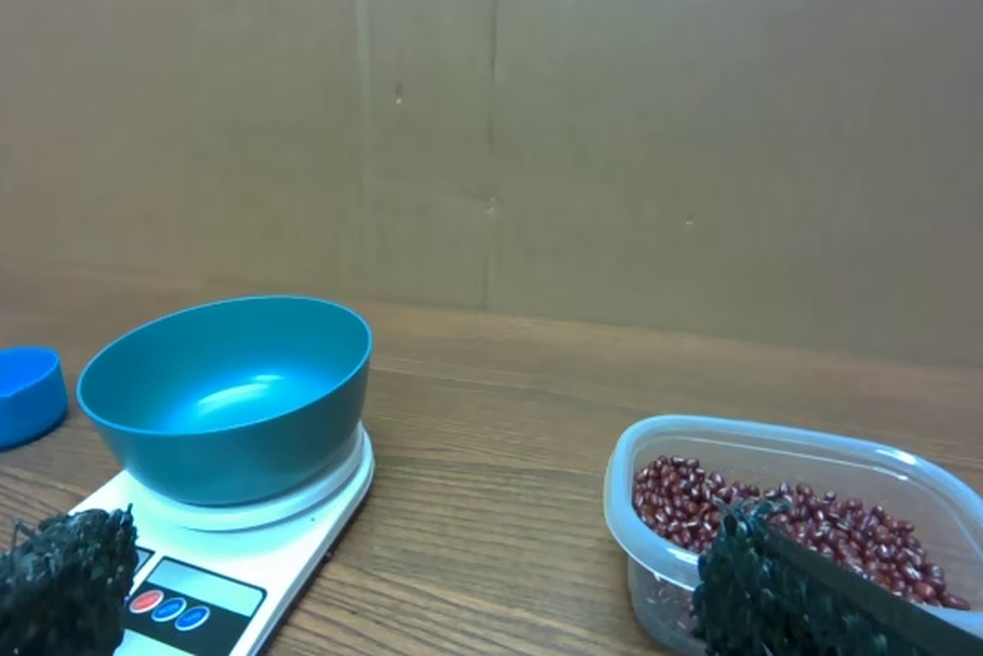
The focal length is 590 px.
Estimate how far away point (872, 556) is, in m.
0.270
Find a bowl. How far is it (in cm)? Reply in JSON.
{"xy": [219, 394], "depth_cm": 41.9}
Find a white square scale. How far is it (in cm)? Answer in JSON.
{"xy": [226, 565], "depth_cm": 30.7}
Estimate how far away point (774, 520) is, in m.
0.291
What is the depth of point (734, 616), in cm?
8.8
